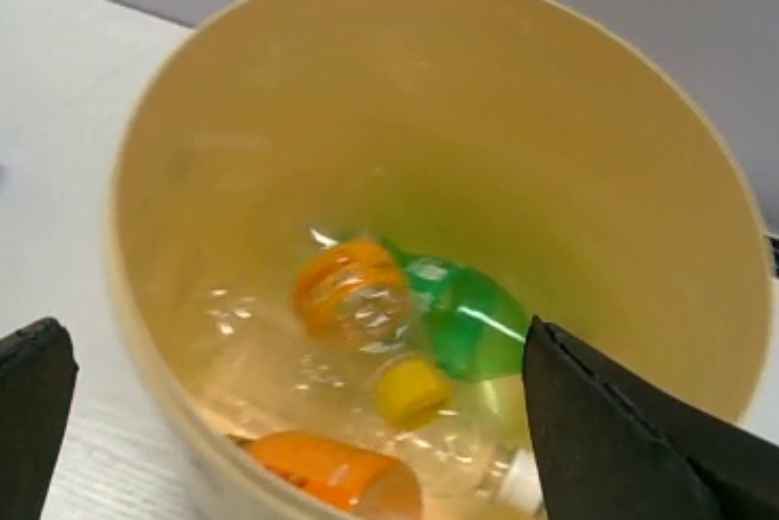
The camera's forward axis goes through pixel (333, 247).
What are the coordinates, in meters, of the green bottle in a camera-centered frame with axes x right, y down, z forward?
[0.075, 0.041, 0.450]
